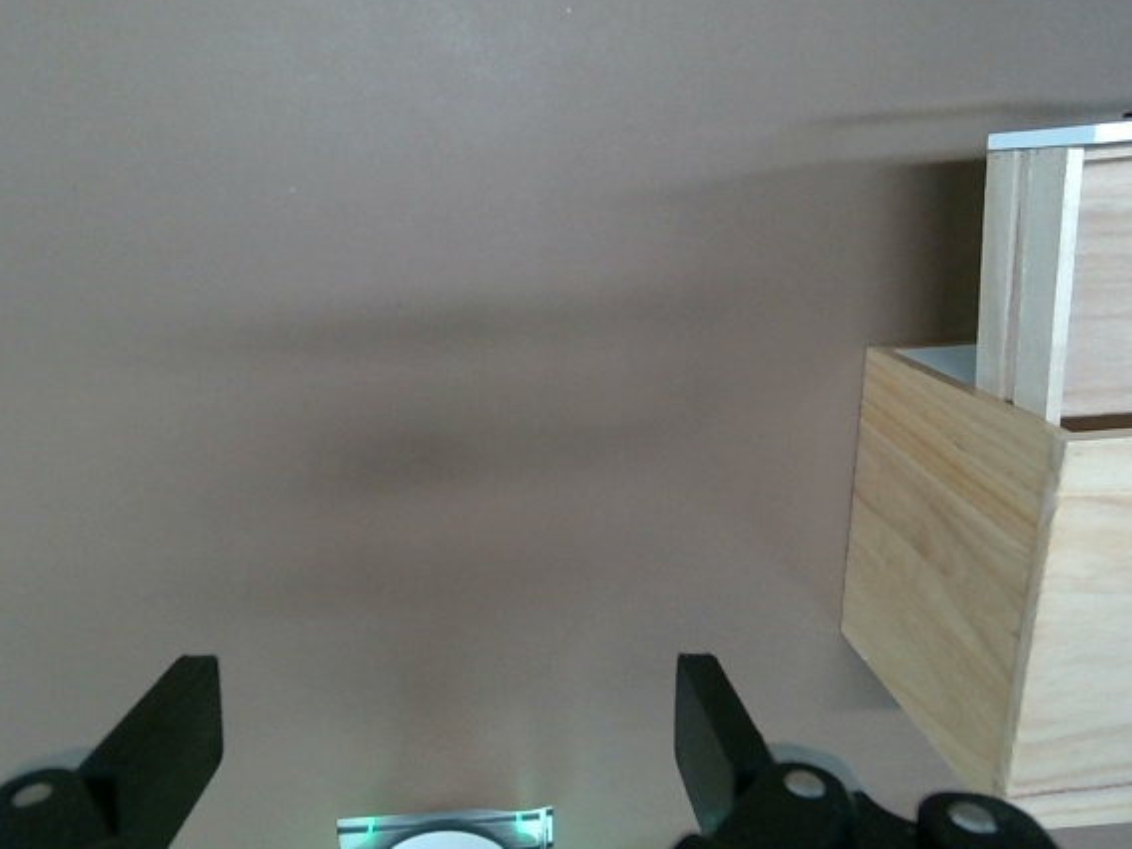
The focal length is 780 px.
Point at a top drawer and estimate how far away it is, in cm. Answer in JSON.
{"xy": [1055, 321], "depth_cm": 41.7}
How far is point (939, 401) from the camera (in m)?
0.509
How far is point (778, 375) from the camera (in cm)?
59.4
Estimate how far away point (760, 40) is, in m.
0.521
